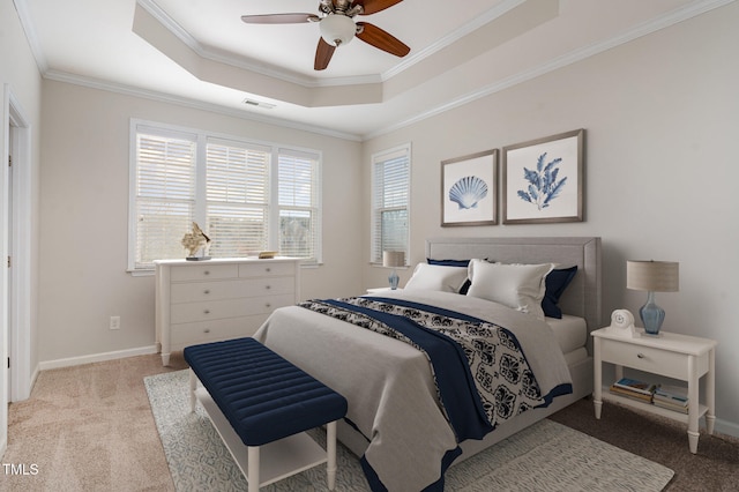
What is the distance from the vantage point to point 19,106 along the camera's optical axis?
2.62 metres

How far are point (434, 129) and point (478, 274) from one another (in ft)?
6.91

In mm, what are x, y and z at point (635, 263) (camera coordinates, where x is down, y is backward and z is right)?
(117, -2459, 1734)

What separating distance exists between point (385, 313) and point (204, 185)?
2.93m

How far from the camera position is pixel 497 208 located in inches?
151

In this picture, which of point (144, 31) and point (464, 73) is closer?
point (144, 31)

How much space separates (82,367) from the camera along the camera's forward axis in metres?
3.58

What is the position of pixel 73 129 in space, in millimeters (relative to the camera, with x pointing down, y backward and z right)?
(-1116, -3631, -2849)

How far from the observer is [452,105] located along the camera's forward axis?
4.29 m

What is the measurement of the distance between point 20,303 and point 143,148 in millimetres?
1900

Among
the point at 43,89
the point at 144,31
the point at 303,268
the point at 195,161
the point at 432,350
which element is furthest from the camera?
the point at 303,268

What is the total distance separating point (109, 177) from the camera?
12.5ft

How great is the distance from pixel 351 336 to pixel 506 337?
0.95 meters

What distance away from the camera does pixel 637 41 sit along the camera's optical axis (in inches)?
111

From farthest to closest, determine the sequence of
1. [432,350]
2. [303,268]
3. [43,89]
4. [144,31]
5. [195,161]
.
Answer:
[303,268]
[195,161]
[43,89]
[144,31]
[432,350]

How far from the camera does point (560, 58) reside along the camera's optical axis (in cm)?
326

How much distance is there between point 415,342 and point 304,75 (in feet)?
11.3

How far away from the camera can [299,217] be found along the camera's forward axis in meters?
5.20

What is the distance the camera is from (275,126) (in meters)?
4.93

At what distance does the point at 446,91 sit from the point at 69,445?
165 inches

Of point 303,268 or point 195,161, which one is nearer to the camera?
point 195,161

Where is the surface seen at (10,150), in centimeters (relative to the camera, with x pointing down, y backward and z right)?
(-72, -286, -272)
